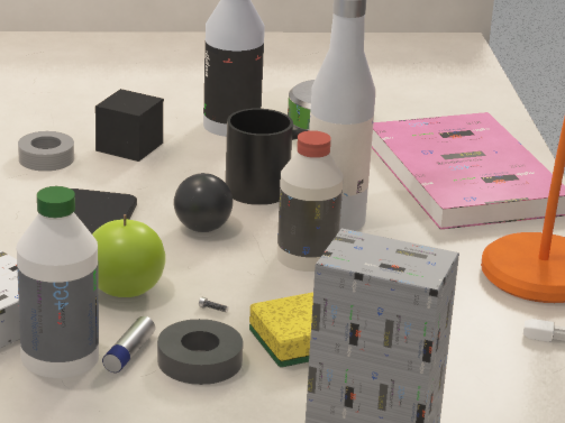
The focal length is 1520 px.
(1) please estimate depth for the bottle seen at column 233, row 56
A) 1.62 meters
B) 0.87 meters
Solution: A)
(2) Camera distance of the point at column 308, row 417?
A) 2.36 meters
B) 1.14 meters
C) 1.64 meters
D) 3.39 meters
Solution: B)
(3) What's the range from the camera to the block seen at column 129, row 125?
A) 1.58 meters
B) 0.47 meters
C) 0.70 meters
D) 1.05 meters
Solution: A)
